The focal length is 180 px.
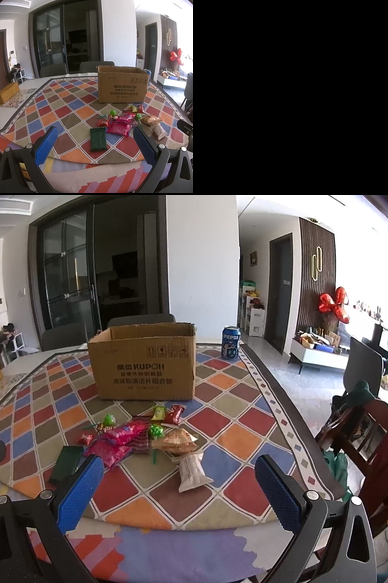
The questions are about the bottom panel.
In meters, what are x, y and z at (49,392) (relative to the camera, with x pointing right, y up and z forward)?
(-0.453, -0.003, 0.451)

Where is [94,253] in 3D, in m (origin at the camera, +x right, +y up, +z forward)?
(-0.922, 1.343, 1.224)

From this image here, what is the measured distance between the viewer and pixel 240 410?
40.0 cm

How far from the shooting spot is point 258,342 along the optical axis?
130.76 inches

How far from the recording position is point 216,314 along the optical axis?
153.7 cm

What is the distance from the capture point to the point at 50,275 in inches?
49.39

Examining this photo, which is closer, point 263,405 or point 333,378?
point 263,405

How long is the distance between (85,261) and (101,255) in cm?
213.6

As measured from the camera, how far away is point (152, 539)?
0.169m

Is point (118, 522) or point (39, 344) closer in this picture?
point (118, 522)

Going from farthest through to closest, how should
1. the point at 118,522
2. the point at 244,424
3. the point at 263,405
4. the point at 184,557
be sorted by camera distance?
1. the point at 263,405
2. the point at 244,424
3. the point at 118,522
4. the point at 184,557

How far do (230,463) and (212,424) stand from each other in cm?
9.9

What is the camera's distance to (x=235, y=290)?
1417 millimetres

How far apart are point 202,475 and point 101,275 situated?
4084mm

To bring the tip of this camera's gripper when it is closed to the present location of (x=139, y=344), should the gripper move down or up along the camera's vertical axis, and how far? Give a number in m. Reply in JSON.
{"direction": "up", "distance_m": 0.132}

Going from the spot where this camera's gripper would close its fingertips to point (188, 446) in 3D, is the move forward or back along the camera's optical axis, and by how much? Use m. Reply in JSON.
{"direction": "forward", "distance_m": 0.134}

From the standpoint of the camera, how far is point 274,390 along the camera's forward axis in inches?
18.73

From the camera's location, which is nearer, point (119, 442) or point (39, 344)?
point (119, 442)

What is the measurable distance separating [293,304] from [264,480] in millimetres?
2935

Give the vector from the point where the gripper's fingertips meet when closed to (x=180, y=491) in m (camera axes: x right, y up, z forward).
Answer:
(-0.008, -0.096, 0.098)

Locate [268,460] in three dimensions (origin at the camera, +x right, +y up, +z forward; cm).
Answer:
(4.4, -4.0, 9.4)

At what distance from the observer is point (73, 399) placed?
422 millimetres

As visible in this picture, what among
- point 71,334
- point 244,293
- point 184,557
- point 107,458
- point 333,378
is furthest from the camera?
point 244,293

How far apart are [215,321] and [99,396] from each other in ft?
4.539

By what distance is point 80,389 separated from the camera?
18.26 inches

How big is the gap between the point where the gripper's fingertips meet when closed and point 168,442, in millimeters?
132

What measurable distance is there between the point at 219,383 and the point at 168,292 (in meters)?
1.244
